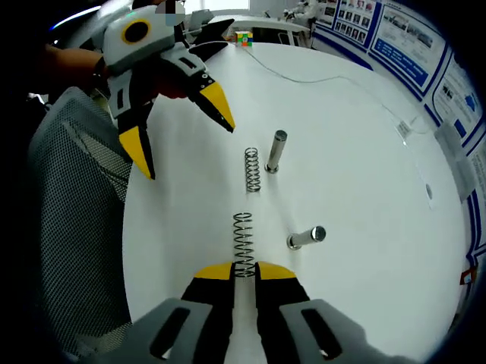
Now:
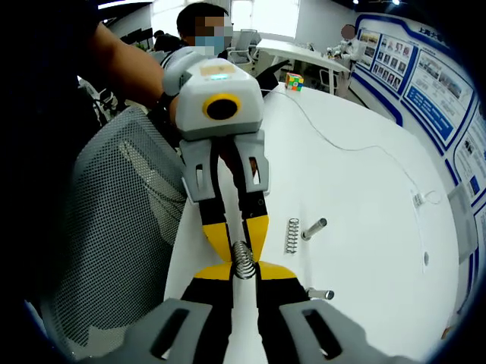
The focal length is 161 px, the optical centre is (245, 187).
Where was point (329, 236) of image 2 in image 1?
[302, 165]
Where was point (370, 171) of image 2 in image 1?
[339, 100]
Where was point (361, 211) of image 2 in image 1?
[339, 137]
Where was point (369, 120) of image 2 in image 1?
[332, 62]
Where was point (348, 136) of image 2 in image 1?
[309, 73]
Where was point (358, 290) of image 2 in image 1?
[361, 229]
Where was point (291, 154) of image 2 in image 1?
[241, 93]
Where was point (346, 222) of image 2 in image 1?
[322, 148]
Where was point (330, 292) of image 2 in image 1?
[318, 228]
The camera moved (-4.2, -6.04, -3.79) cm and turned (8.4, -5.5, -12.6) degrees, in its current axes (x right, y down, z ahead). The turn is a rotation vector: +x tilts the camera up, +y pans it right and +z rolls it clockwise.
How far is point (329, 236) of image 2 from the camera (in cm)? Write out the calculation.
Match in image 1: (302, 165)
Lens distortion: too large to triangulate
Depth ≈ 22.5 cm
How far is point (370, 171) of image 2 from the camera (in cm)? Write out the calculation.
Match in image 1: (339, 100)
Lens distortion: too large to triangulate
Depth ≈ 30.8 cm
